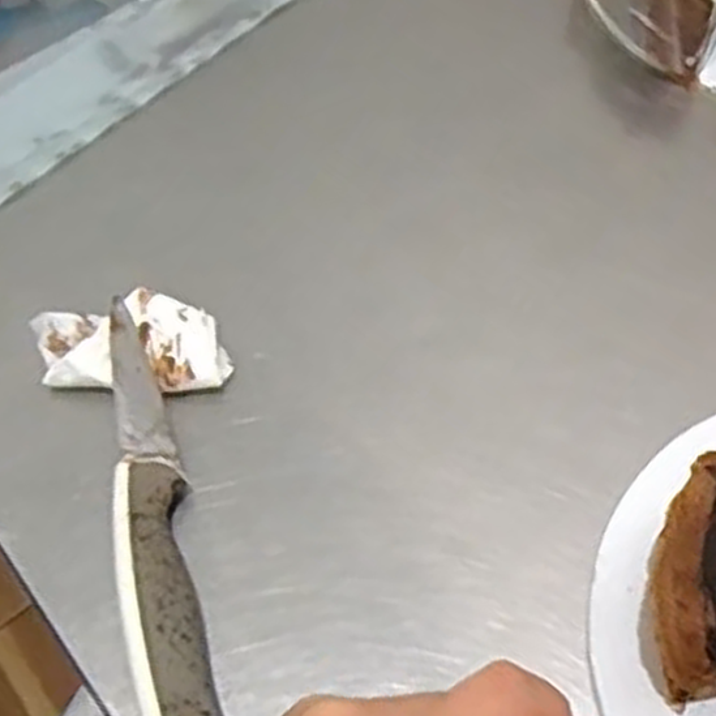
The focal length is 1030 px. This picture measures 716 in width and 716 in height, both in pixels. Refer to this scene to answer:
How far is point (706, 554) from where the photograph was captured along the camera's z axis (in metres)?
0.337

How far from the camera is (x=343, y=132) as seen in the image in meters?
0.504

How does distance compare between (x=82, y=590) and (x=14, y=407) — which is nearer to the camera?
(x=82, y=590)

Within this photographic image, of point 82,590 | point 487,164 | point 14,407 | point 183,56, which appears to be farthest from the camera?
point 183,56

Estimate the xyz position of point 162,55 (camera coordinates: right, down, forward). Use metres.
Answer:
(-0.104, -0.161, 0.545)

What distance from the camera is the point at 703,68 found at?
52.8 centimetres

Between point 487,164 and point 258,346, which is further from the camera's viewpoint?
point 487,164

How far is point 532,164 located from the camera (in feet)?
1.629

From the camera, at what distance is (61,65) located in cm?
54.2

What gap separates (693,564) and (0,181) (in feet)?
1.182

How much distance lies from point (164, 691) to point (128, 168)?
25.6cm

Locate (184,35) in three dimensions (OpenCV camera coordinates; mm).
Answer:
(-93, -174, 550)

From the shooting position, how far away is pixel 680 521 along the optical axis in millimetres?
351

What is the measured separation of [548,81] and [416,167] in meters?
0.118

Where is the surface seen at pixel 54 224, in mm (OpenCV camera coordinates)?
(-142, -63, 486)

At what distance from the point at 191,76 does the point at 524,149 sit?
0.591ft

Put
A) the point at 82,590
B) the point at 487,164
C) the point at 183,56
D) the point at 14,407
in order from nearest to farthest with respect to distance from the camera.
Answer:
the point at 82,590 → the point at 14,407 → the point at 487,164 → the point at 183,56

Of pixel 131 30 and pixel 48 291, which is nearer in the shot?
pixel 48 291

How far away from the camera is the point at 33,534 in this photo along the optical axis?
406mm

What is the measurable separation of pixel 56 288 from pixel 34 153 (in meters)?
0.087

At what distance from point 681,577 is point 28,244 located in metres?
0.321

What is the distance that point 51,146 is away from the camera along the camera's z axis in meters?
0.512

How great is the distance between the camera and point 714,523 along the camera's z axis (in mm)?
340
